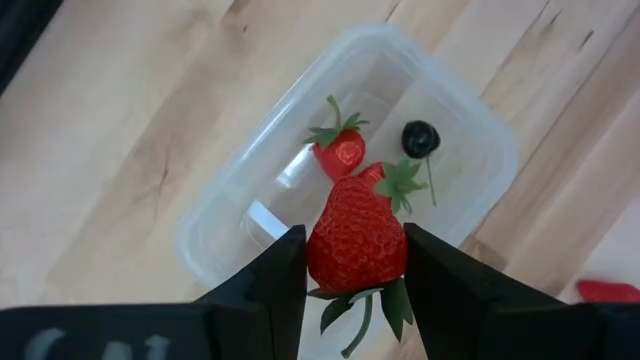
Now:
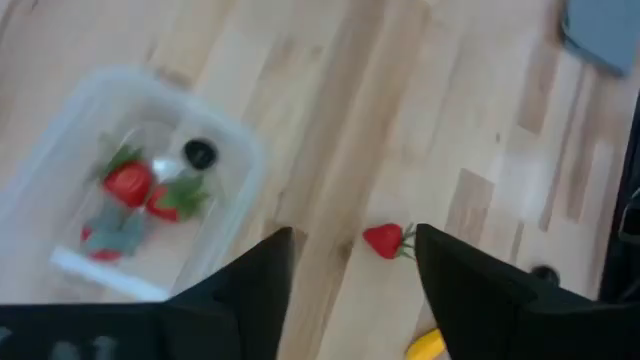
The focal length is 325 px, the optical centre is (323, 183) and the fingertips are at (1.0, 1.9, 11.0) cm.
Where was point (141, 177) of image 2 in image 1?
[359, 153]
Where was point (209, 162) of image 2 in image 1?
[431, 150]
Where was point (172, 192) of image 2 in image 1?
[388, 177]
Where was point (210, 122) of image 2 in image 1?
[441, 94]
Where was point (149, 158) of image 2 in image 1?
[362, 131]
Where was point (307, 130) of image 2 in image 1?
[547, 134]
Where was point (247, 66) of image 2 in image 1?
[494, 43]
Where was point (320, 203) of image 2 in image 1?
[534, 229]
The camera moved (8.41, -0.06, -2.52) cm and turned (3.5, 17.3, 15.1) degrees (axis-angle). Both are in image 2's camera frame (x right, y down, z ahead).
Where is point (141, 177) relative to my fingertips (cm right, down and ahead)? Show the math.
In image 1: (359, 153)
Lens distortion: small
With the camera's turn undone = (359, 153) rotated by (-3.5, -17.3, -15.1) degrees = (255, 177)
Shift in x = 255 - 141 = 114 px
Pixels from centre = 255 - 323 = -68 px
Depth = (focal length × move right - pixels from centre × move ahead) / shift = (325 × 8.41 - (-68) × (-2.52)) / 114 = (2733.25 - 171.36) / 114 = 2561.89 / 114 = 22.5 cm
Right of the camera = (x - centre x) × depth / focal length = (141 - 323) × 22.5 / 325 = -12.6 cm
Down from the camera = (y - centre y) × depth / focal length = (177 - 183) × 22.5 / 325 = -0.4 cm
From the fingertips = (right, down, depth) - fingertips = (-12.6, -0.4, 22.5) - (1.0, 1.9, 11.0) = (-13.6, -2.3, 11.5) cm
Between the fingers? no
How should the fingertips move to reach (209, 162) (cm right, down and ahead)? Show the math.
In image 1: (431, 150)
Lens distortion: small
With the camera's turn undone = (431, 150) rotated by (-3.5, -17.3, -15.1) degrees = (321, 158)
Shift in x = 321 - 209 = 112 px
Pixels from centre = 321 - 323 = -2 px
Depth = (focal length × move right - pixels from centre × move ahead) / shift = (325 × 8.41 - (-2) × (-2.52)) / 112 = (2733.25 - 5.04) / 112 = 2728.21 / 112 = 24.4 cm
Right of the camera = (x - centre x) × depth / focal length = (209 - 323) × 24.4 / 325 = -8.6 cm
Down from the camera = (y - centre y) × depth / focal length = (162 - 183) × 24.4 / 325 = -1.6 cm
From the fingertips = (right, down, depth) - fingertips = (-8.6, -1.6, 24.4) - (1.0, 1.9, 11.0) = (-9.6, -3.5, 13.4) cm
Between the fingers? no
